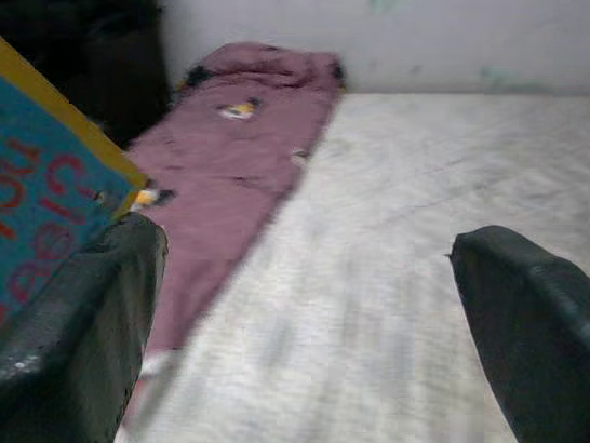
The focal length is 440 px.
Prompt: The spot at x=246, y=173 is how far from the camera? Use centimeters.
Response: Its depth is about 89.5 centimeters.

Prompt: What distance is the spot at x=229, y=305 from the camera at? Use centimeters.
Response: 62.2 centimeters.

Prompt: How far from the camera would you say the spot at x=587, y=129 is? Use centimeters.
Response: Roughly 103.7 centimeters from the viewpoint.

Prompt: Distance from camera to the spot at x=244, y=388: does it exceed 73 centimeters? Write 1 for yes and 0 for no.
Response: 0

